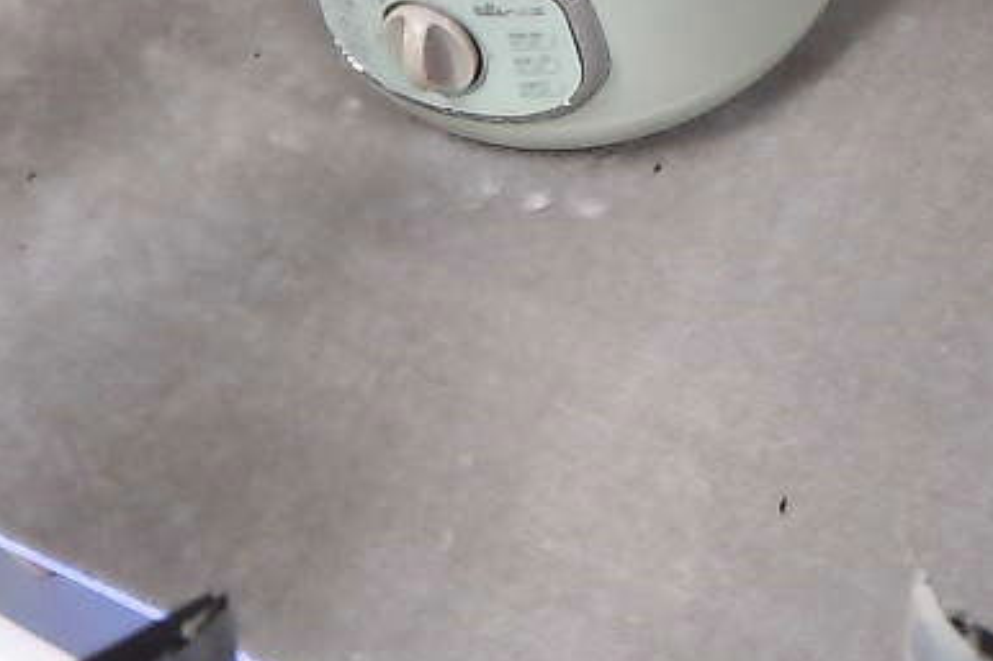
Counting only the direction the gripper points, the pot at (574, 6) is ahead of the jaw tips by 31.9 cm.
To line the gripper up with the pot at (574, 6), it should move 0.5 cm left and 5.4 cm up.
